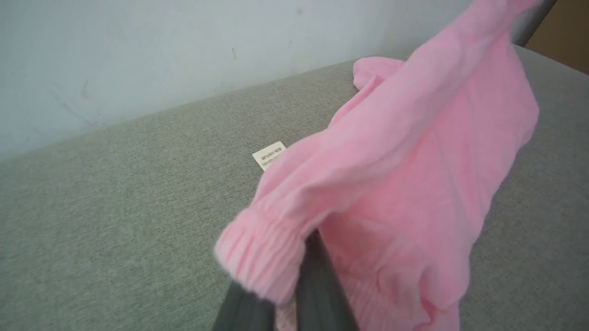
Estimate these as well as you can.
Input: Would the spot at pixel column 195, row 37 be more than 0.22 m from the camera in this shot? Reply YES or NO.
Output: YES
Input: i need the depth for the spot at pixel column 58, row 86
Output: ~29.6 cm
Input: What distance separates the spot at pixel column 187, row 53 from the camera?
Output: ~34.4 cm
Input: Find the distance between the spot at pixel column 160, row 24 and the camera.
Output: ~30.3 cm
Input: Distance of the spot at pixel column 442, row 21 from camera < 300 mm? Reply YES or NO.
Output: NO
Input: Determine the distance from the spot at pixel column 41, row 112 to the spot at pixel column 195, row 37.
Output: ~24.8 cm
